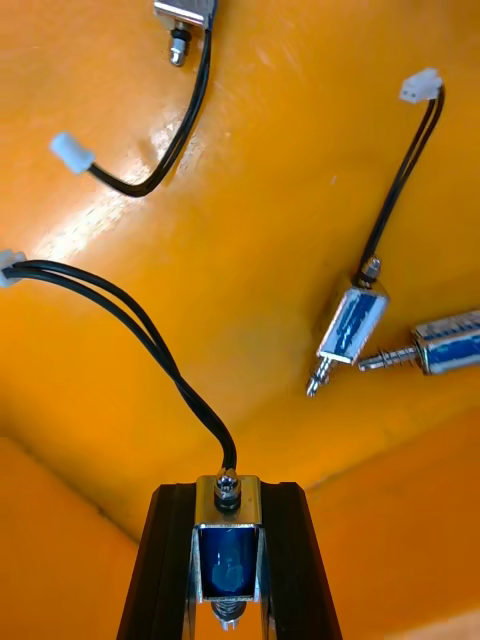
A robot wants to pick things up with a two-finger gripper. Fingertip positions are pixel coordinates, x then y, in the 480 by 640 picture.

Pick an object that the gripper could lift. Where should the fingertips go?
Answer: [[290, 313], [384, 342]]

